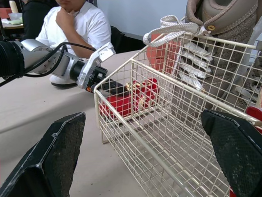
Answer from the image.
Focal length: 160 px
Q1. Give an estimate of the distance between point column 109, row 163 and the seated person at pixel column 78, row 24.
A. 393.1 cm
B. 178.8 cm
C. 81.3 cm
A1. C

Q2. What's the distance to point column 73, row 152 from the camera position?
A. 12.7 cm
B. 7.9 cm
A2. B

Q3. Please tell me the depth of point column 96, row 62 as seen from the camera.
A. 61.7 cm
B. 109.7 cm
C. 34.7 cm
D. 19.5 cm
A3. C

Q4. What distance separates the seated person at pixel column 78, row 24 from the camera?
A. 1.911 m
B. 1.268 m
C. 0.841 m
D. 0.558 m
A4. C

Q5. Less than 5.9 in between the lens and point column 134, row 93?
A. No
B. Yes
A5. A

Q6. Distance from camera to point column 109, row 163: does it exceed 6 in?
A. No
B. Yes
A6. B

